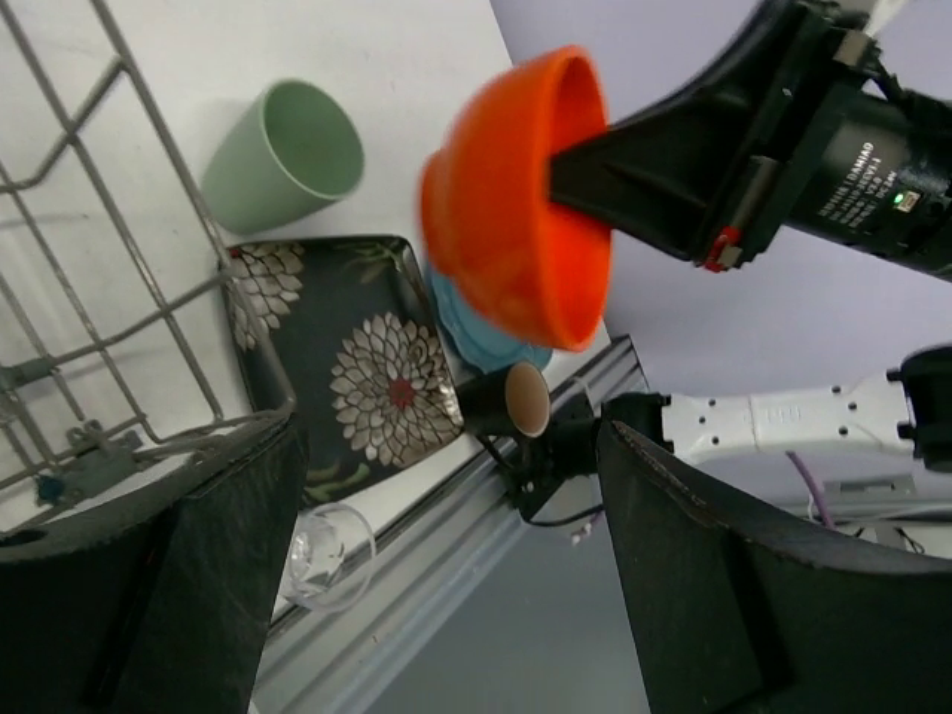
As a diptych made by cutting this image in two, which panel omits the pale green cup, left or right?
right
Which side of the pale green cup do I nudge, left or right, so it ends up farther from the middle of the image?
right
